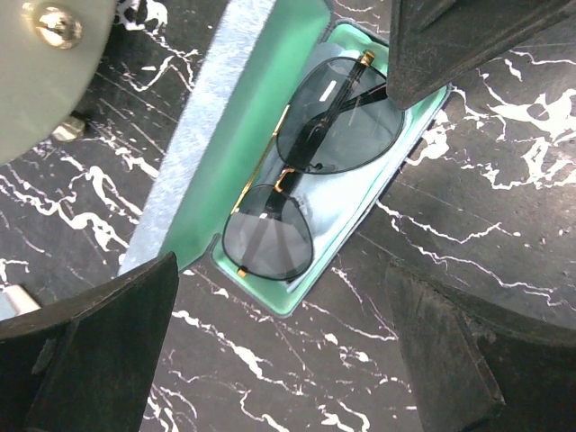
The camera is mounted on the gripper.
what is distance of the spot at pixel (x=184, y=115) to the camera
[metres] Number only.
0.138
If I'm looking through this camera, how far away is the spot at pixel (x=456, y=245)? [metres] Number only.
0.187
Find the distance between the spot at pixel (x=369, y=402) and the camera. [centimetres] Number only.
22.7
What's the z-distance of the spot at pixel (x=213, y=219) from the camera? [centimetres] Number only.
18.9
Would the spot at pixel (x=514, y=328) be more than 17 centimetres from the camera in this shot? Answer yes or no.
no
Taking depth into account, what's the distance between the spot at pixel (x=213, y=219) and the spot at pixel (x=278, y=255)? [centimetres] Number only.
4.4
